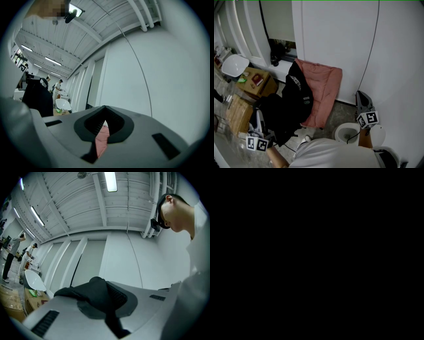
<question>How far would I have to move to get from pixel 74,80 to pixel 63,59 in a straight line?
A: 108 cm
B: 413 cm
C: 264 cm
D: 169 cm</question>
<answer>D</answer>
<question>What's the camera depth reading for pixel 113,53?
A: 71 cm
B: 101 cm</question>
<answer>B</answer>
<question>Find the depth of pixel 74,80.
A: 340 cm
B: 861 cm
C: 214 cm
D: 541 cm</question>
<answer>A</answer>
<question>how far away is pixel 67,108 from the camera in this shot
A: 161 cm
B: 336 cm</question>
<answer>A</answer>
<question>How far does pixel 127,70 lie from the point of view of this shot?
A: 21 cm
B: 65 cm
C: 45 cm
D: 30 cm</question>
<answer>B</answer>
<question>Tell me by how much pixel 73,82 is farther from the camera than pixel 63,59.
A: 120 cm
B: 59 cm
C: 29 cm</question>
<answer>A</answer>
